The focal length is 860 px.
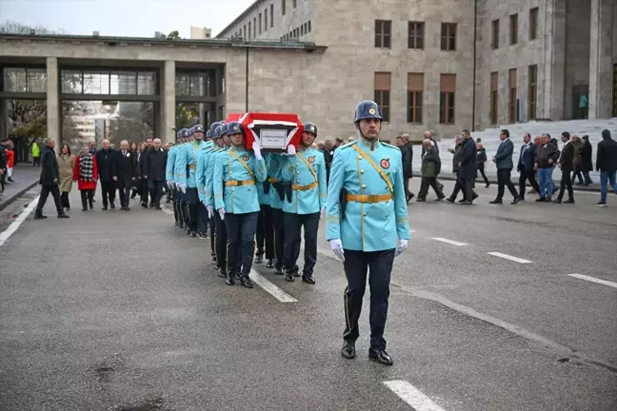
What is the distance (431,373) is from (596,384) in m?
1.17

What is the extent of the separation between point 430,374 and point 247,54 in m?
54.4

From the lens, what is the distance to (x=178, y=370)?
6527mm

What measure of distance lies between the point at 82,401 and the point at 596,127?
3723 centimetres

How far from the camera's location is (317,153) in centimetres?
1139

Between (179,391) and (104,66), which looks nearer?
(179,391)

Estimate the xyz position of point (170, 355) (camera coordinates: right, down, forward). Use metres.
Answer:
(-1.13, 1.23, 7.02)

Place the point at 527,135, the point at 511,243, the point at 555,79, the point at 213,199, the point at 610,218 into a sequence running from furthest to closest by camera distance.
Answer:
the point at 555,79 → the point at 527,135 → the point at 610,218 → the point at 511,243 → the point at 213,199

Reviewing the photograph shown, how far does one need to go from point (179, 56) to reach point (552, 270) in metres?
49.3

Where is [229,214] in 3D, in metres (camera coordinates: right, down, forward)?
(-0.99, 0.11, 10.84)

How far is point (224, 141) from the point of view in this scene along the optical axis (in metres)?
11.6

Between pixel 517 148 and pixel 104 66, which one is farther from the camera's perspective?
pixel 104 66

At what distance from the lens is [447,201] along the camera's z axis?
25.9 meters

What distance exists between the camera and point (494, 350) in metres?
7.12

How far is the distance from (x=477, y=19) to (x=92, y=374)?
2428 inches

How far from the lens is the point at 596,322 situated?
8.27 m

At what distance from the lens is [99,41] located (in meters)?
56.7

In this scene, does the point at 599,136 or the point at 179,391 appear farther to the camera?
the point at 599,136

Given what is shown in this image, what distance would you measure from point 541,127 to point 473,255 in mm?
34298

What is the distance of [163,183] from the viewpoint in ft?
81.3

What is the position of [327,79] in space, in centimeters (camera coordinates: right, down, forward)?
(134, -908, 6175)

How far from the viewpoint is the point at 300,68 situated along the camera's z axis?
61.2 metres

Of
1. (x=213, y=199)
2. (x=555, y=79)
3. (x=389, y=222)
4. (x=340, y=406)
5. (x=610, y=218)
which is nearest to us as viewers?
(x=340, y=406)
